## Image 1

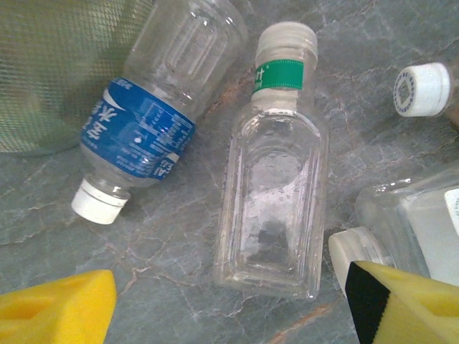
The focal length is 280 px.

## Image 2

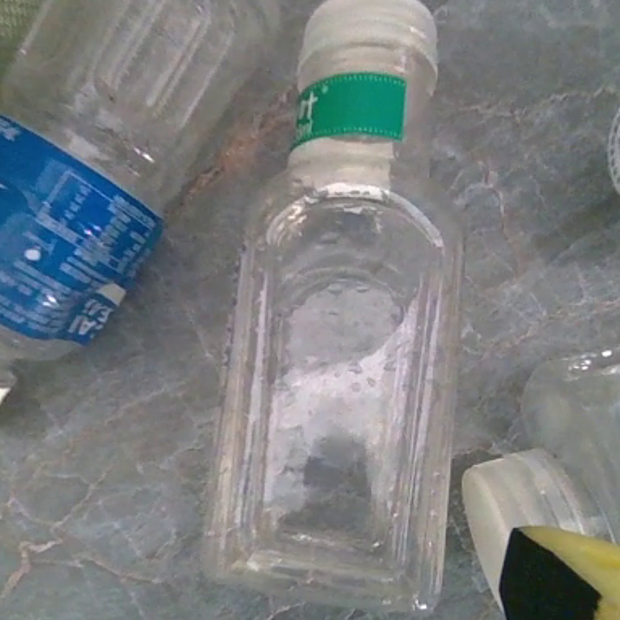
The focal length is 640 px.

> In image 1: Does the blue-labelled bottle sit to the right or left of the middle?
left
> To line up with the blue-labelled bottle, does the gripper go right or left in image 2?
left
